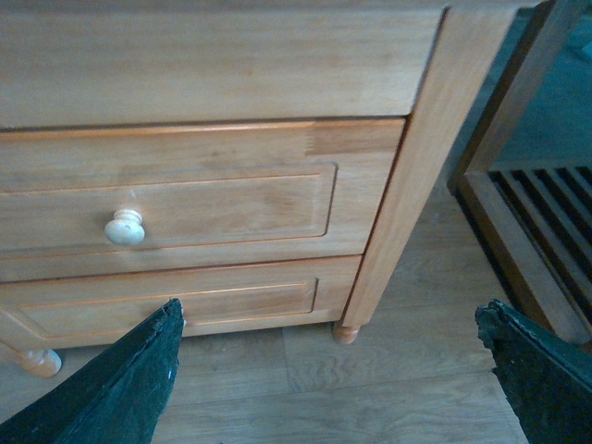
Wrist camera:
Q1. Suppose a robot drags the drawer at pixel column 75, row 312 a little to the left. Relative to the image, is that toward the centre or away from the centre?
A1. away from the centre

Q2. Would the round knob survive a crop that discards everything to the left of the gripper?
A2. no

Q3. If you stood behind the camera looking the way it points, which hand would be on the side of the round knob: left or right?
A3. left

